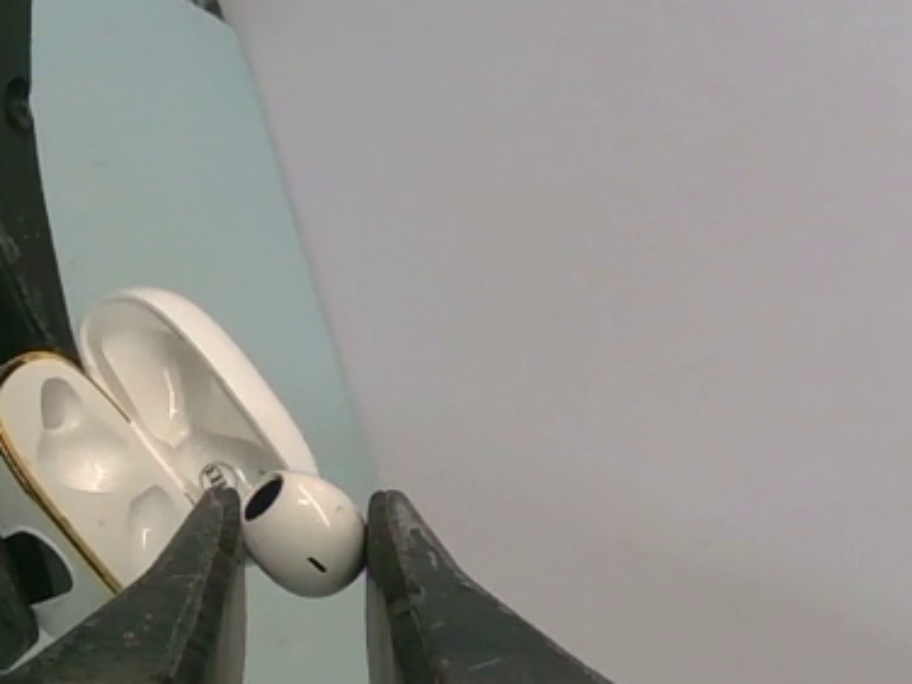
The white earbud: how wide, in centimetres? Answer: 1.7
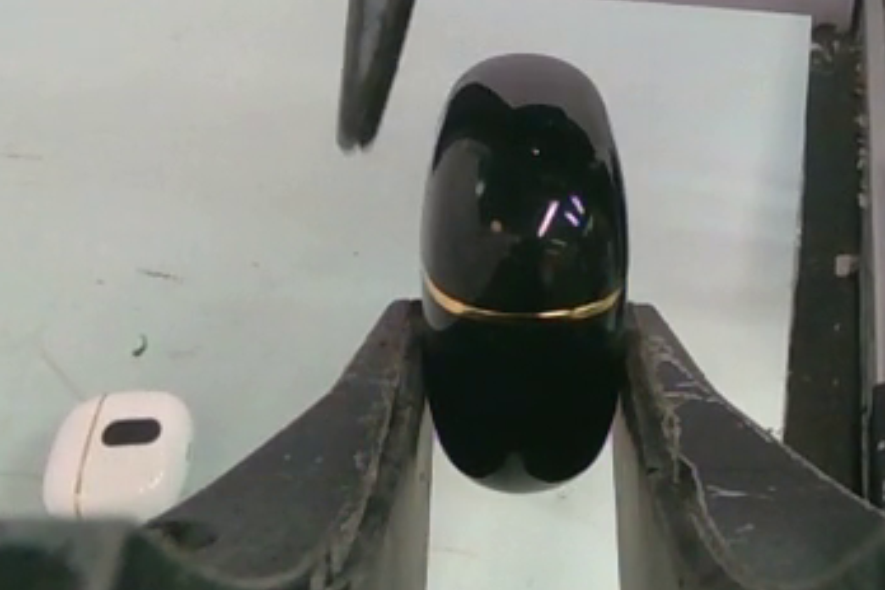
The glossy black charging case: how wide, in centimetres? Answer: 2.2
